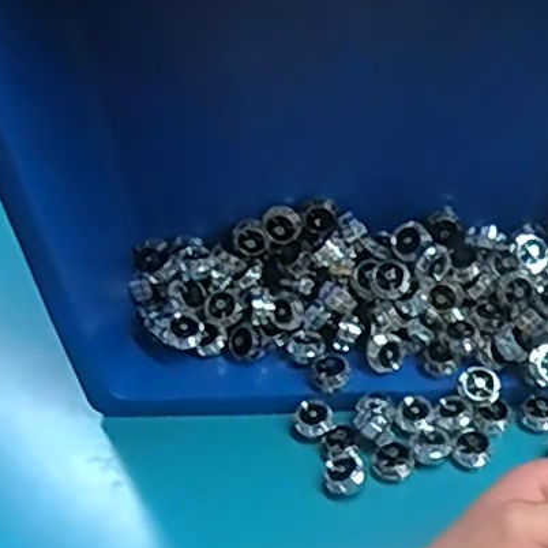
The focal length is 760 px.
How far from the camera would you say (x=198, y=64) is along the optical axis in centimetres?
49.4

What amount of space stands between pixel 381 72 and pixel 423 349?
183mm

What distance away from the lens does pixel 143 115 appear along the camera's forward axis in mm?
504

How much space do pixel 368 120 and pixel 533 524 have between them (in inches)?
12.26

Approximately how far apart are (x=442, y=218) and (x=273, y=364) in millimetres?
151

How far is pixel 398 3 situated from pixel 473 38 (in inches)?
2.10

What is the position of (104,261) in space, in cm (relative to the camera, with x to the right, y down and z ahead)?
(-10.9, -0.6, 54.1)

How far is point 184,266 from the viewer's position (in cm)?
52.8

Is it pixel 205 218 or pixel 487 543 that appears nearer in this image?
pixel 487 543

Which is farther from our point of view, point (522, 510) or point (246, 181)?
point (246, 181)

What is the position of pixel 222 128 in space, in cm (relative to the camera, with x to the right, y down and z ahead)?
(-2.9, -9.3, 52.7)

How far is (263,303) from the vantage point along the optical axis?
51.3 centimetres

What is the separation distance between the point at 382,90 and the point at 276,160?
0.284 ft

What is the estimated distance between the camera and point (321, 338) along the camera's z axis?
508 millimetres

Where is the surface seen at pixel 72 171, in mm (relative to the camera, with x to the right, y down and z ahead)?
(-119, -60, 508)

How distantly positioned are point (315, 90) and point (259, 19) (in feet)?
0.195

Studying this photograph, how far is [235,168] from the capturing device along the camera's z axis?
54.5cm

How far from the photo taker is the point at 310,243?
0.518m

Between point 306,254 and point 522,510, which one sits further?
point 306,254

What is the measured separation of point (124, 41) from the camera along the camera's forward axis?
0.465 metres

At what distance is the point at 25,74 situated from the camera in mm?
452
